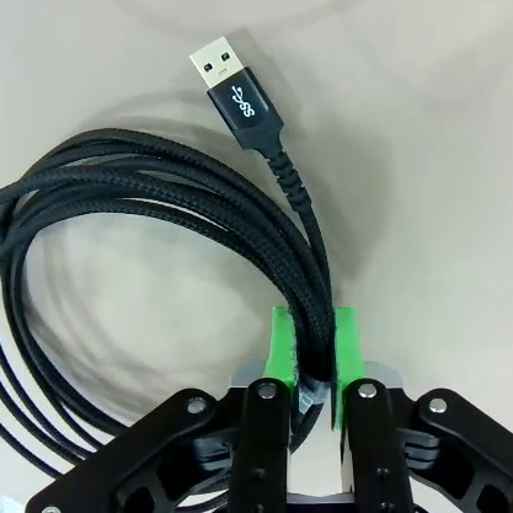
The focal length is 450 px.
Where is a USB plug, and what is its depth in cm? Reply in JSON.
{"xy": [236, 94], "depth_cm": 12.2}
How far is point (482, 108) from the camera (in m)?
0.135
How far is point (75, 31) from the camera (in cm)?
13.1
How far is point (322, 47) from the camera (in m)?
0.132
